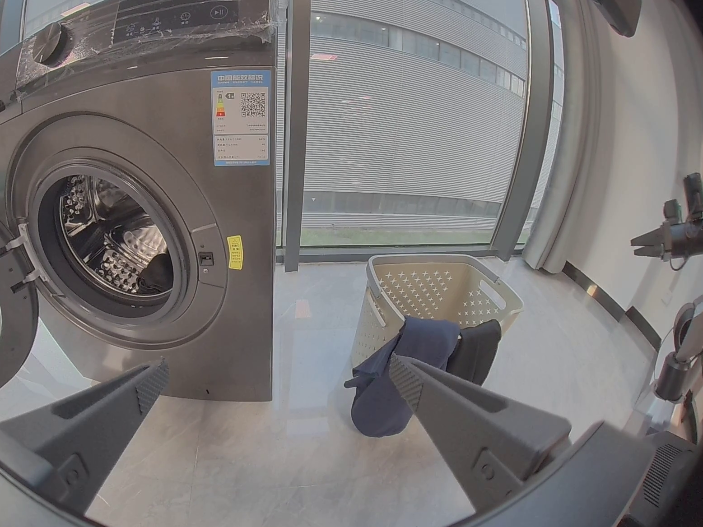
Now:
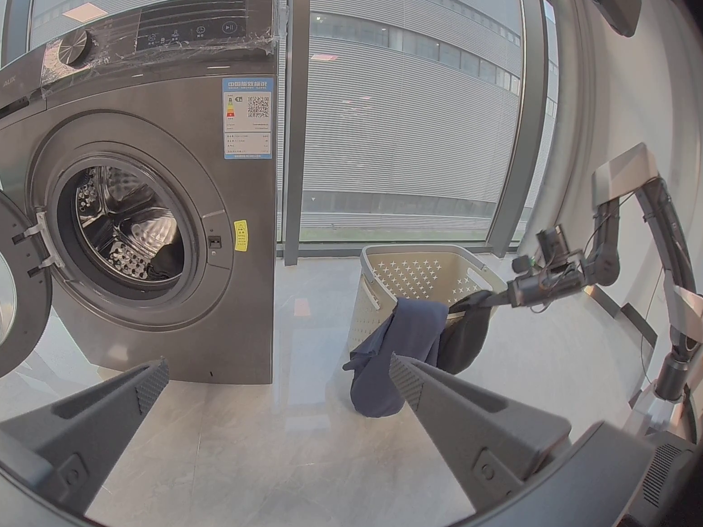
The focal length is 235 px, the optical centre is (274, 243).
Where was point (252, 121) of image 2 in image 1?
[246, 121]
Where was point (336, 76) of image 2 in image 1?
[337, 76]
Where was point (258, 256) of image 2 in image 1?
[254, 270]
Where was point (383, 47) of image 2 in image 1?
[384, 47]
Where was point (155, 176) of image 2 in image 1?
[138, 186]
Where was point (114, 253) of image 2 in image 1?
[105, 262]
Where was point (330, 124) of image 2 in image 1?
[330, 124]
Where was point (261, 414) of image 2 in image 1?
[260, 432]
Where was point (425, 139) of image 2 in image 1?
[430, 139]
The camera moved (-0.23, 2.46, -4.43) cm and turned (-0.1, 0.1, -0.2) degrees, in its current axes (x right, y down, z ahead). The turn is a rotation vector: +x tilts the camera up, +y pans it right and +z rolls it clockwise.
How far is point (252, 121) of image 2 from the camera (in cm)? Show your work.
Same point in image 1: (246, 121)
Lens distortion: too large to triangulate
Depth by eye ≈ 29.3 cm
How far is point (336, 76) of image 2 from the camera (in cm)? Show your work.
Same point in image 1: (337, 76)
Lens distortion: too large to triangulate
Depth by eye ≈ 89.9 cm
